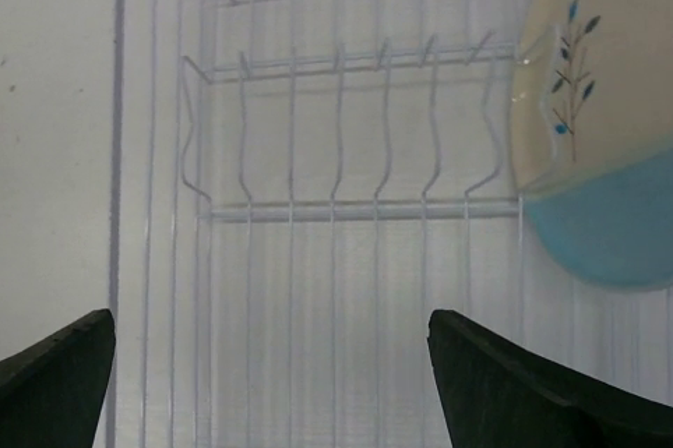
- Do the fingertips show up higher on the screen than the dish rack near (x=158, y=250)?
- No.
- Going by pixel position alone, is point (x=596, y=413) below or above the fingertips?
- Below.
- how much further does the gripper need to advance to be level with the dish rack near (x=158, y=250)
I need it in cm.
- 20.3 cm.
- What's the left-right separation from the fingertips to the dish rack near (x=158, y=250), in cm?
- 8.9 cm left.
